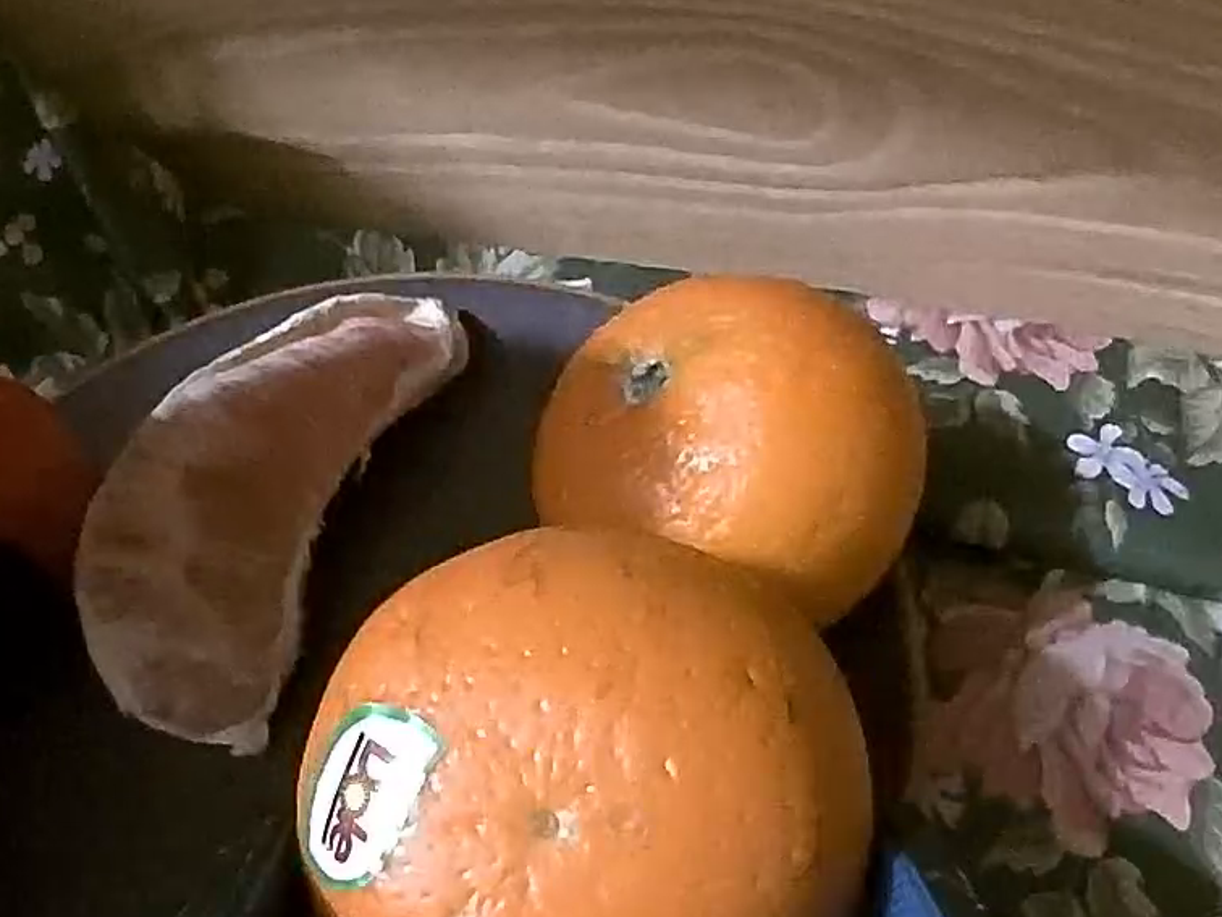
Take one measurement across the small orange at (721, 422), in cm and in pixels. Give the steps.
True size ≈ 5.7 cm
Edges: (565, 364), (921, 496)
Size in the image = √((921 − 565)² + (496 − 364)²) = 380 px
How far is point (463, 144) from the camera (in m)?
0.240
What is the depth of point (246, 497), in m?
0.172
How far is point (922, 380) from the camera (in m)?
0.209
